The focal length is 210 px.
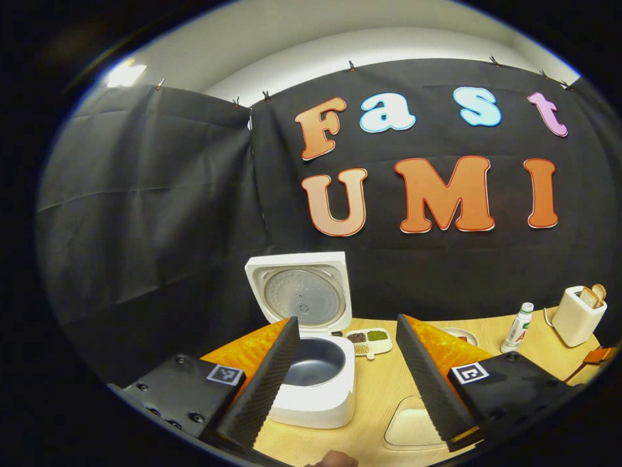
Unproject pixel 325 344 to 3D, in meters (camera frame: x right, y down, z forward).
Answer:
(0.024, 0.297, 0.425)

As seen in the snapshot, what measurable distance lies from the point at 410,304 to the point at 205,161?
1.156 meters

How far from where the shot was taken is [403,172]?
0.679m

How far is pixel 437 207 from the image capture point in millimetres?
633

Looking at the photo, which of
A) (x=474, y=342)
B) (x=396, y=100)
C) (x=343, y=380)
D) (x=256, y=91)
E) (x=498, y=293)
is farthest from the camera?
(x=256, y=91)

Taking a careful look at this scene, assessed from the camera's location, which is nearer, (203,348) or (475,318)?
(475,318)

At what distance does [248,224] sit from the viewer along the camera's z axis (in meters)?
1.021

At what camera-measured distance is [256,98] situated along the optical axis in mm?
1050

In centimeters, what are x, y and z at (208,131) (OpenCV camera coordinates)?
(-53.8, -57.2, 83.8)

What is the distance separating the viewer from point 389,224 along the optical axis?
0.748m

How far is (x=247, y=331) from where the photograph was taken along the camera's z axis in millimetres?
911

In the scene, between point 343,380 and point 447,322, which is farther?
point 447,322

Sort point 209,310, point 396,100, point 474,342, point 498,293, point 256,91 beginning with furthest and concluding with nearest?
point 256,91, point 209,310, point 396,100, point 498,293, point 474,342

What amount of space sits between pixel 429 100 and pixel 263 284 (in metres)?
0.941

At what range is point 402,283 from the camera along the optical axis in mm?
749

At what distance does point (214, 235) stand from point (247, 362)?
2.807 feet

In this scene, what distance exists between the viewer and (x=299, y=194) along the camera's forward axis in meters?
0.964

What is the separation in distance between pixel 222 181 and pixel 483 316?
1342mm

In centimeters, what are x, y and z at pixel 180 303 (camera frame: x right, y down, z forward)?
(-52.2, 29.8, 65.1)

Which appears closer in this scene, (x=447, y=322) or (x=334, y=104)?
(x=447, y=322)

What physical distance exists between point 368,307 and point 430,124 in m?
0.917

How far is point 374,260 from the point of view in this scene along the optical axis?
804 mm

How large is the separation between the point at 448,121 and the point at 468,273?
67.3 cm
